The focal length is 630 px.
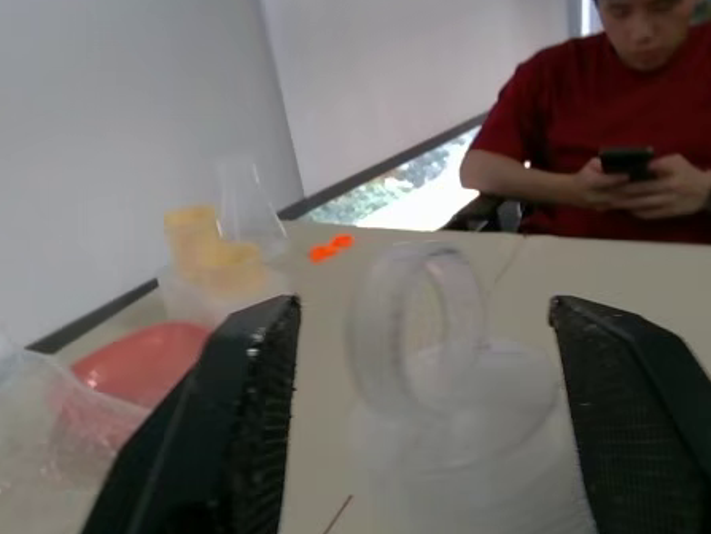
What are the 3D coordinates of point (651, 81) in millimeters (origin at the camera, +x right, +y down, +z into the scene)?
(502, -315, 1050)

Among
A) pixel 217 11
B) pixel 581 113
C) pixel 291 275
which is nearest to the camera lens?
pixel 291 275

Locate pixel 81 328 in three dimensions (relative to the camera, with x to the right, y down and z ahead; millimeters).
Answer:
(-342, 77, 787)

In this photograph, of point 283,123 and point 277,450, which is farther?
point 283,123

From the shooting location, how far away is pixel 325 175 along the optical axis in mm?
1171

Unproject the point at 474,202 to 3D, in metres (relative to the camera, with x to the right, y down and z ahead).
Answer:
(0.221, -0.120, 1.165)

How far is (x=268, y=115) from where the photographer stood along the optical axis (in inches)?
41.18

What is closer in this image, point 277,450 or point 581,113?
point 277,450

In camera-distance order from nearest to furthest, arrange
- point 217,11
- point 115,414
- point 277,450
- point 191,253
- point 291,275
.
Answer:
point 277,450 < point 115,414 < point 191,253 < point 291,275 < point 217,11

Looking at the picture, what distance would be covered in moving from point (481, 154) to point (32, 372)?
91.3 cm

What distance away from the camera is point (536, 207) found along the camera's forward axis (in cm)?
113.8

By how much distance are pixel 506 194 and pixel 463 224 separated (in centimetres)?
10.4

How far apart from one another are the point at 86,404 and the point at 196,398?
403mm

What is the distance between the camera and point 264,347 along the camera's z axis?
0.256 feet

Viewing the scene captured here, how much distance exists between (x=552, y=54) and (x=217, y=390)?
1210 mm

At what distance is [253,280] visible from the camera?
22.64 inches

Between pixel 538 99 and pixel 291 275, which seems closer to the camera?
pixel 291 275

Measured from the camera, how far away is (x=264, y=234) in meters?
0.746

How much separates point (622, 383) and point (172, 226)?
1.880 feet

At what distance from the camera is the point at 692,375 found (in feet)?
0.231

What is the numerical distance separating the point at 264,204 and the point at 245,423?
69.5cm

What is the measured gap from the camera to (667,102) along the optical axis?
1037 millimetres

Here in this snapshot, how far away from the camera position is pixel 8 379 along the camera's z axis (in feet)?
1.519
